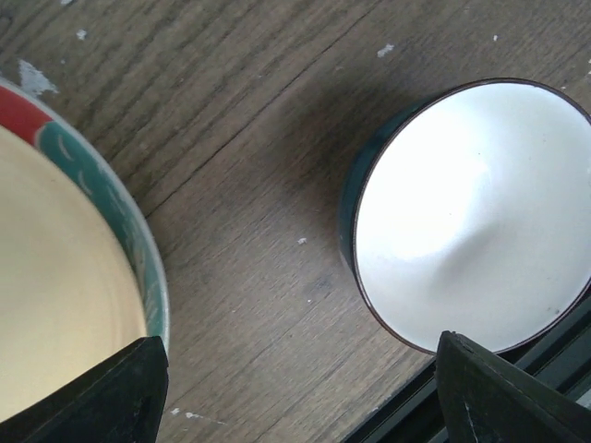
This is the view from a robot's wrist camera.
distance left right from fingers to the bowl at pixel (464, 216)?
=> 8.9 centimetres to the right.
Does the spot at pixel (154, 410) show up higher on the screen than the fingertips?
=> No.
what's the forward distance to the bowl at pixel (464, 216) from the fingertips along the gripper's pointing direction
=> 10.6 centimetres.
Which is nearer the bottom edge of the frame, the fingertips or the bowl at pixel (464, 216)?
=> The fingertips.
